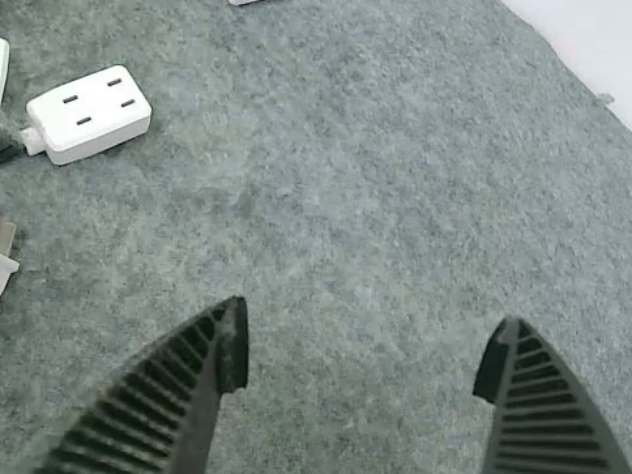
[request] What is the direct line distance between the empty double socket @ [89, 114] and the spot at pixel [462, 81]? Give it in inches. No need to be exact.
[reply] roughly 11 in
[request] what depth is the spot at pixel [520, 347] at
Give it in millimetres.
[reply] Somewhere near 114 mm.
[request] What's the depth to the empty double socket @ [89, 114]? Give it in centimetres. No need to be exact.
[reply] Somewhere near 26 cm.
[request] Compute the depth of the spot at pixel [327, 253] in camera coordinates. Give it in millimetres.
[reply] Close to 322 mm.
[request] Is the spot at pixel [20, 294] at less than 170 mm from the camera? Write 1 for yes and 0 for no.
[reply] 0
